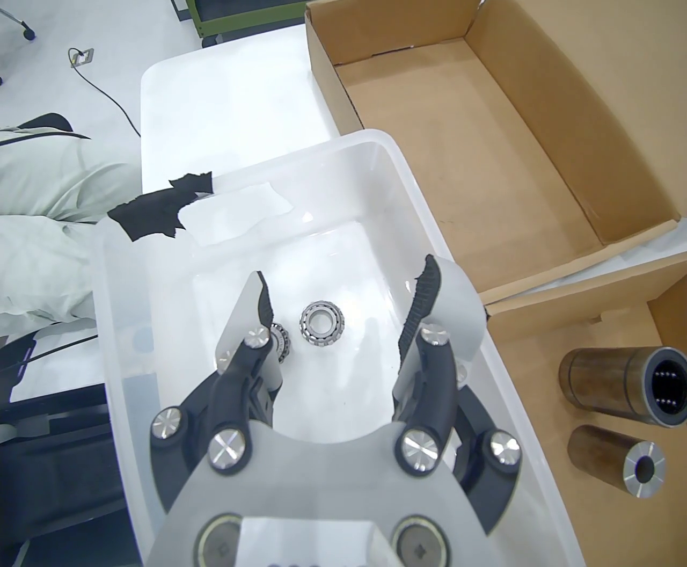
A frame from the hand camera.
the spot at pixel (198,543)-the spot at pixel (468,310) closer to camera:
spot at pixel (198,543)
the spot at pixel (60,312) depth estimate (centimeters):
38.4
the spot at pixel (444,254) camera depth (centimeters):
13.7
the spot at pixel (600,407)/the spot at pixel (201,30) closer to camera:
spot at pixel (600,407)
dist the spot at pixel (198,543) to the spot at pixel (60,312) (centimeters):
53.8
